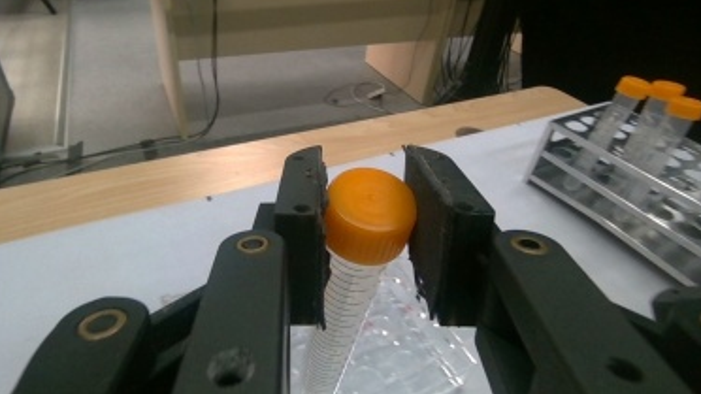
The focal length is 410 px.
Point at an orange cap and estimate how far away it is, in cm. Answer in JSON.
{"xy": [370, 213], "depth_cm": 9.3}
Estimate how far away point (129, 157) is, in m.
1.537
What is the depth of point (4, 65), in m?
2.072
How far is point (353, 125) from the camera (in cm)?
53.2
